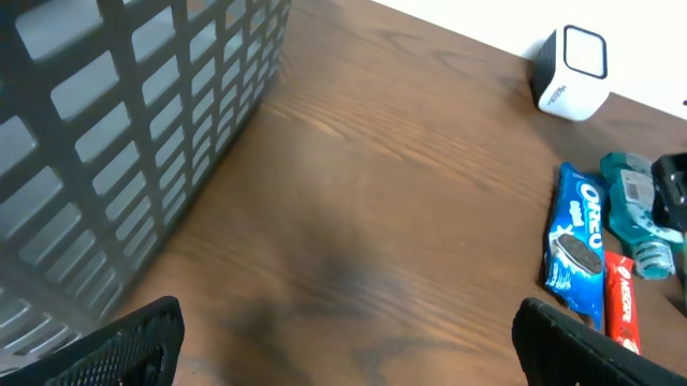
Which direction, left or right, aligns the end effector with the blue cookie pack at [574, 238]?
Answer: right
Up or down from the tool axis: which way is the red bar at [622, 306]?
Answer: down
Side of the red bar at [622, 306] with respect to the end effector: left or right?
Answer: right
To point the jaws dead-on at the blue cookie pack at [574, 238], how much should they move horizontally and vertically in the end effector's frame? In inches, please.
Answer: right by 9.4 inches; down by 5.0 inches
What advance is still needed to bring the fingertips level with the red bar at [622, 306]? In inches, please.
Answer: 7.2 inches
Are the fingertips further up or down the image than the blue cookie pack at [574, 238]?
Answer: down
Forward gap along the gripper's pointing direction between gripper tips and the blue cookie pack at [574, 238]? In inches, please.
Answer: 9.1 inches
